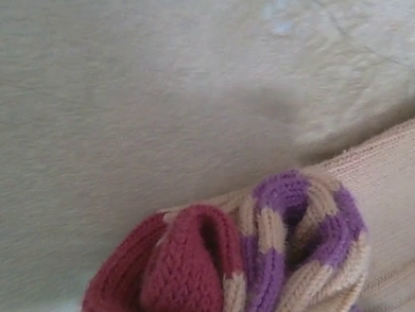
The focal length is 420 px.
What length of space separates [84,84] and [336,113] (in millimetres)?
61

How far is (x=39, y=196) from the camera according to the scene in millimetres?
81

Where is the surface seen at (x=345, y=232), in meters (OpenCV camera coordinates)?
(0.027, 0.015, 0.079)

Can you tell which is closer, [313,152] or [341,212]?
[341,212]

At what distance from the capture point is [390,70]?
0.105m

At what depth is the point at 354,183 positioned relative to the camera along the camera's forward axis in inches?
4.16

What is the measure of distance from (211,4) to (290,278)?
0.053 meters

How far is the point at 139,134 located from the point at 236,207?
0.025 meters

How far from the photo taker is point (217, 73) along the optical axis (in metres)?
0.086

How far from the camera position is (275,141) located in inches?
3.88

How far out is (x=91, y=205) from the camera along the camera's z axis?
0.281 ft

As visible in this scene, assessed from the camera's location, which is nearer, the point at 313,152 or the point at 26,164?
the point at 26,164

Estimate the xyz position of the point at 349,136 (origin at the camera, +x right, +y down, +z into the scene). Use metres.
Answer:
(0.038, -0.005, 0.108)

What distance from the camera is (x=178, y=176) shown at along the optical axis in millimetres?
91

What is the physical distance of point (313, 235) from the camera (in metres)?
0.082

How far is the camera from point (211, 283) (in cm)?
6.7

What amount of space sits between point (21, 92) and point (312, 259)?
0.196 ft

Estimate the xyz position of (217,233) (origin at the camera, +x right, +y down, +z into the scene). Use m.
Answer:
(0.002, 0.014, 0.075)

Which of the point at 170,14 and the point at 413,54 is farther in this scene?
the point at 413,54

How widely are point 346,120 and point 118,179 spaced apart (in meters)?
0.059
